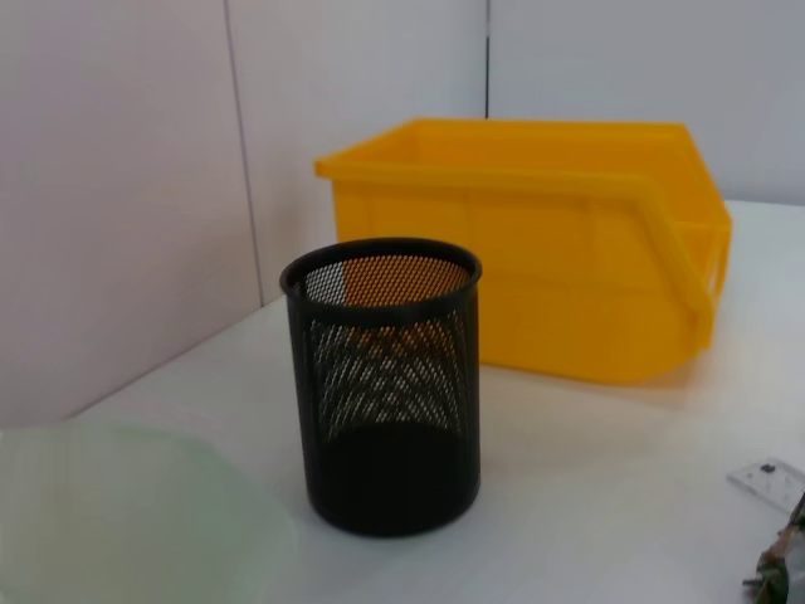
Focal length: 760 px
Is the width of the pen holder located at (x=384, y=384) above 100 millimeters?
nope
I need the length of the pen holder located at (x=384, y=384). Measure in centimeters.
12.9
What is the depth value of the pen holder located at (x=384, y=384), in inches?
11.5
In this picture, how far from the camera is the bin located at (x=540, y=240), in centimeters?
39.6
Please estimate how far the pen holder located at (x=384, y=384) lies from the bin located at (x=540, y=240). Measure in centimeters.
14.5
